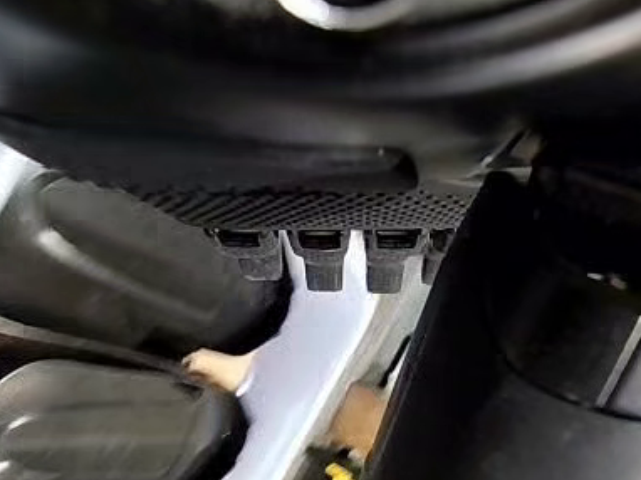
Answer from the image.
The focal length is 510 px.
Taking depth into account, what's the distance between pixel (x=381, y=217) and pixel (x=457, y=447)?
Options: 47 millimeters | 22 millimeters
47 millimeters

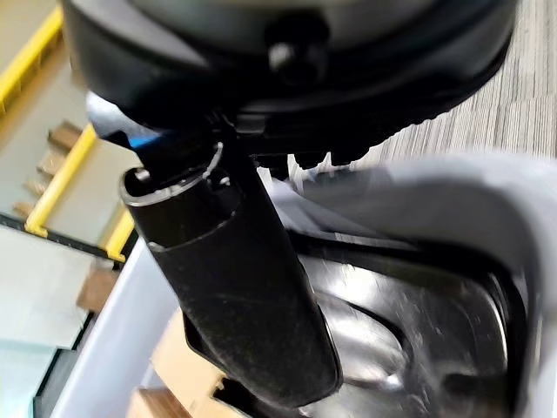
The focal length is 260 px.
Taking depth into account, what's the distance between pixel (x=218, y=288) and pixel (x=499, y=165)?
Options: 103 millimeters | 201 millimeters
103 millimeters

